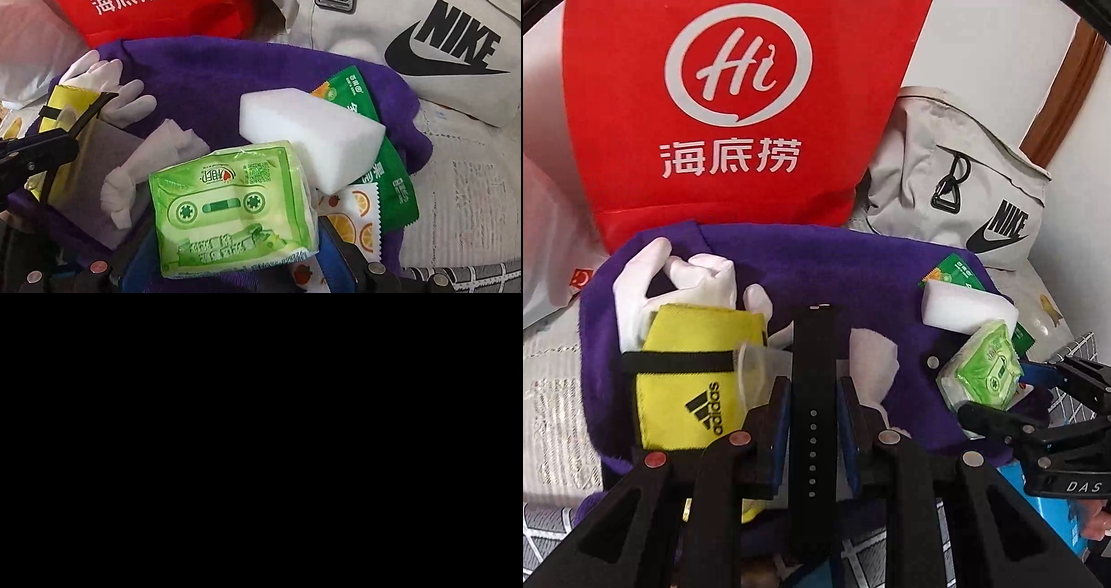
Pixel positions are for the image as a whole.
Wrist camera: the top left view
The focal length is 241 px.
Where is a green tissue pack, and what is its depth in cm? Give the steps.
Position in the image: (233, 203)
Edge pixels: (155, 220), (309, 198)
Span in pixels = sqrt((309 - 155)^2 + (220 - 198)^2) = 156 px
Actual span: about 7.1 cm
Depth = focal length * actual span / span in pixels = 241 * 7.1 / 156 = 11.0 cm
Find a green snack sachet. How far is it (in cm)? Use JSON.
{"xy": [393, 171], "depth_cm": 11.6}
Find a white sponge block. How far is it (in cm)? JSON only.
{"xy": [311, 136], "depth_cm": 11.7}
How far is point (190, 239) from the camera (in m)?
0.097
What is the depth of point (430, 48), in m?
0.130
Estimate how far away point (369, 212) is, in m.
0.118
